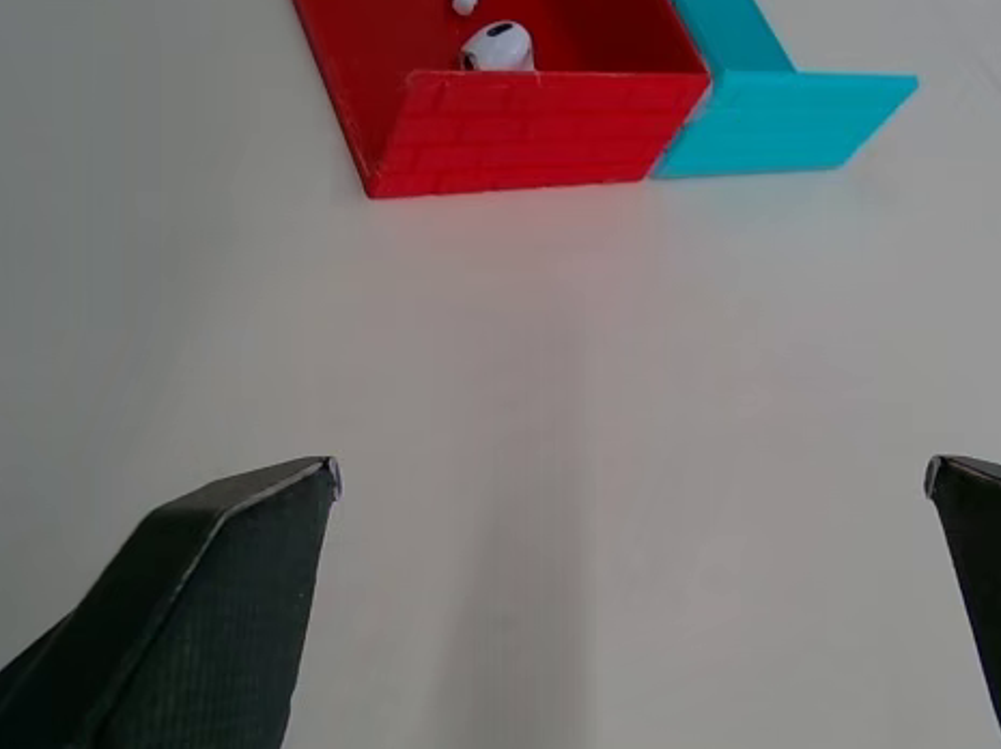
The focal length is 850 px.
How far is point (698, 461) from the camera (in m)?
0.189
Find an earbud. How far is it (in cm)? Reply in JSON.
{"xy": [500, 46], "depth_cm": 20.4}
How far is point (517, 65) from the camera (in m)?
0.206
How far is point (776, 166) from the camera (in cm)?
24.9
